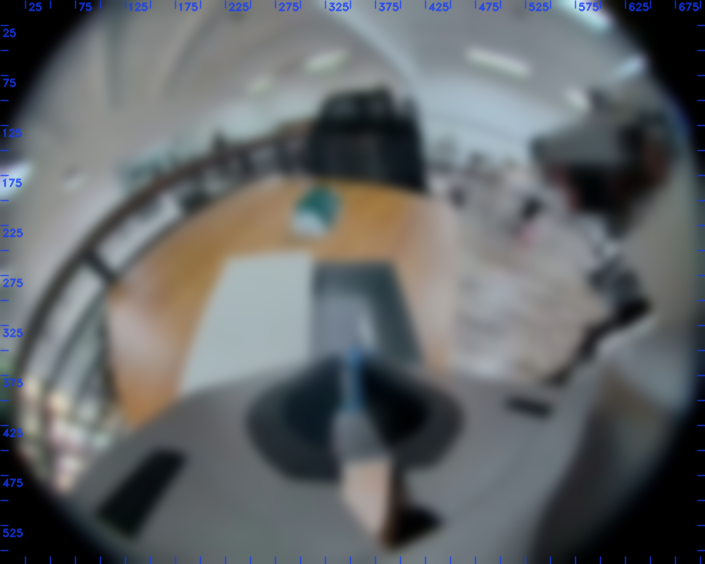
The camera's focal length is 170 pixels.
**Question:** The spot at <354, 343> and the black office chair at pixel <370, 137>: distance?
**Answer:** 30.6 inches

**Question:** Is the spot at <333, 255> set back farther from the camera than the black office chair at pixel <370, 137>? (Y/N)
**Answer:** N

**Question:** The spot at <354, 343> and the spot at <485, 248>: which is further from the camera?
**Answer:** the spot at <485, 248>

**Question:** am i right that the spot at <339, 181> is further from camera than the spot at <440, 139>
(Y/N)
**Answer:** N

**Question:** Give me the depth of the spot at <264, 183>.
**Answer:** 30.0 inches

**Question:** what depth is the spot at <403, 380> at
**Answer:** 2.8 inches

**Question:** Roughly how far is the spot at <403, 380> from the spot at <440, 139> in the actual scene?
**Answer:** 240.0 inches

